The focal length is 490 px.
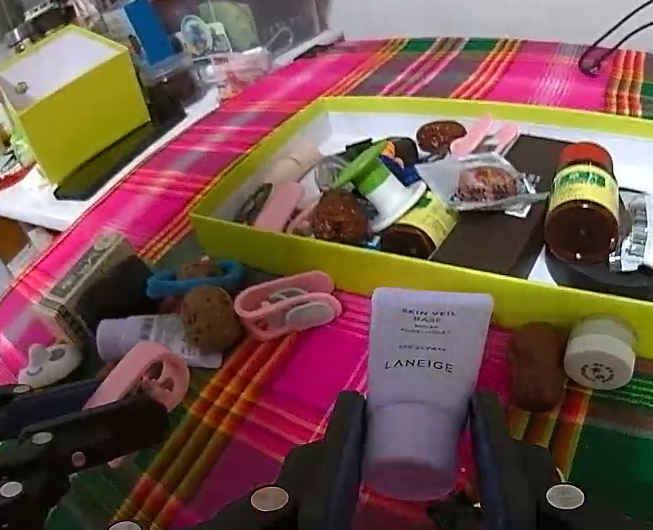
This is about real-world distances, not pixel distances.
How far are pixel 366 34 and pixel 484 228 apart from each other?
59.4 centimetres

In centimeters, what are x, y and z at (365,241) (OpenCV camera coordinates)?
(1.8, -1.1, 23.0)

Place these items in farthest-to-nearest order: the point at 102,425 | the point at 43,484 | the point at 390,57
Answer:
the point at 390,57
the point at 102,425
the point at 43,484

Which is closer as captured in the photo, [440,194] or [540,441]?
[540,441]

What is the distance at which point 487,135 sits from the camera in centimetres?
24.8

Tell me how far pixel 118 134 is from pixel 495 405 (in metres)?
0.539

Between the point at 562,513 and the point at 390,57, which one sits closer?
the point at 562,513

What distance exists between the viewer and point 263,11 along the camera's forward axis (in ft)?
1.942

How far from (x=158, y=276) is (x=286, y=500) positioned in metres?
0.197

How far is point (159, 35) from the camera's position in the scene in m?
0.601

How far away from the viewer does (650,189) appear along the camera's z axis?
23.8 cm

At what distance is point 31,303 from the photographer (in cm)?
33.7

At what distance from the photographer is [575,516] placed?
0.216ft

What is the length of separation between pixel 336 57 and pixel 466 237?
0.429 metres

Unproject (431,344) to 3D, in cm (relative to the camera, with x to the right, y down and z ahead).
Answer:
(2.7, 2.1, 12.4)

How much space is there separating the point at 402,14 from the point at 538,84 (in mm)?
345

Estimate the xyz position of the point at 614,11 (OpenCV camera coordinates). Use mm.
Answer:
(340, -324, 475)

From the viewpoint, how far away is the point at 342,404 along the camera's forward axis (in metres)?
0.114

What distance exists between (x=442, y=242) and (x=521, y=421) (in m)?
0.085

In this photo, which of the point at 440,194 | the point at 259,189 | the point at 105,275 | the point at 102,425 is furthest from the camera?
the point at 259,189

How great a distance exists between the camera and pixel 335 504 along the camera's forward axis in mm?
80

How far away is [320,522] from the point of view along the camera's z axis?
0.076 meters

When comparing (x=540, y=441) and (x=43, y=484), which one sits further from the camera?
(x=540, y=441)
